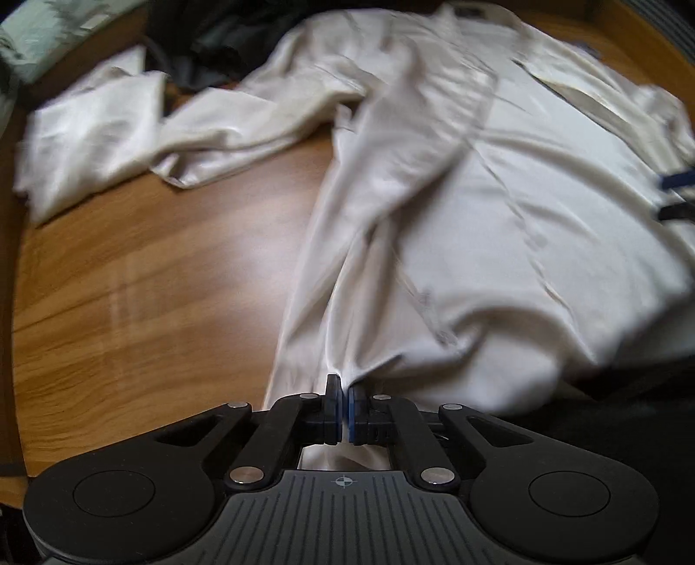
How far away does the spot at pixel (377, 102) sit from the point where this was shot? 25.7 cm
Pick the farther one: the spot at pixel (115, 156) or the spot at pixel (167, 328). The spot at pixel (115, 156)
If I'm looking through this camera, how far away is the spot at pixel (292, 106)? 26.2 cm
